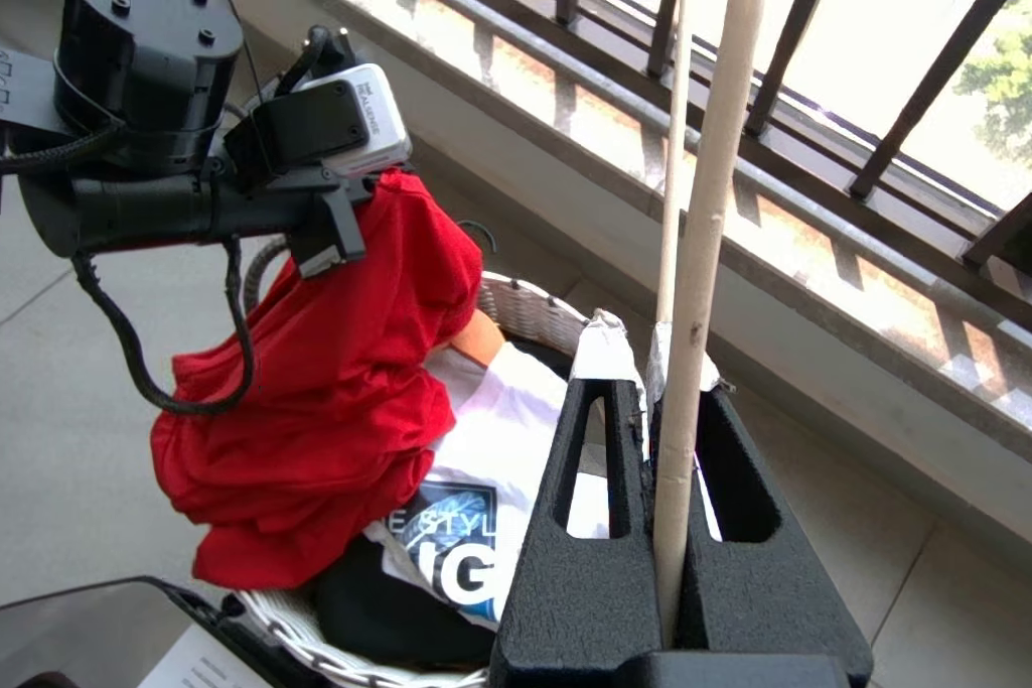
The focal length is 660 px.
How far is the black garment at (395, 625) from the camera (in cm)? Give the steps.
Physical span ≈ 12.4 cm
Endpoints: (324, 571), (450, 668)
Span in pixels = √((450 − 324)² + (668 − 571)²) = 159 px
Distance from the camera = focal length × physical span ÷ span in pixels = 660 × 12.4 ÷ 159 = 51.5 cm
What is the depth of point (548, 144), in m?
0.77
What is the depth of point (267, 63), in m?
1.14
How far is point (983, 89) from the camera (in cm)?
57.0
